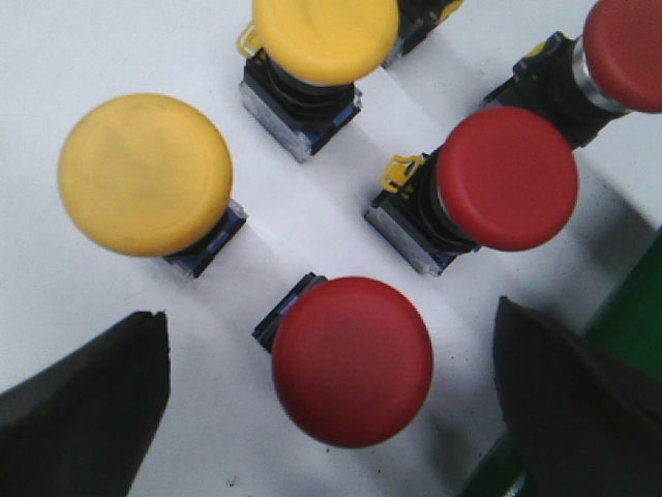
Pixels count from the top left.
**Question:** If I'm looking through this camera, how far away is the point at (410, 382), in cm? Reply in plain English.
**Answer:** The point at (410, 382) appears at a camera distance of 11.8cm.

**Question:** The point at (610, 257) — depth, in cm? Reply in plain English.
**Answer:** Looking through the camera, the point at (610, 257) is about 21.7cm away.

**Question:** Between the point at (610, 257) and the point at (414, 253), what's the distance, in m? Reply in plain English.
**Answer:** Straight-line distance, the point at (610, 257) to the point at (414, 253): 0.093m.

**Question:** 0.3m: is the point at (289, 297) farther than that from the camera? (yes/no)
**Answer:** no

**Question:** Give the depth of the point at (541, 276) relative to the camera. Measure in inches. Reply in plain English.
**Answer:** Measured from the camera, the point at (541, 276) is 8.3in away.

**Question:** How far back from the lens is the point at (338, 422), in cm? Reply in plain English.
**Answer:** In this image, the depth of the point at (338, 422) is roughly 11.4cm.

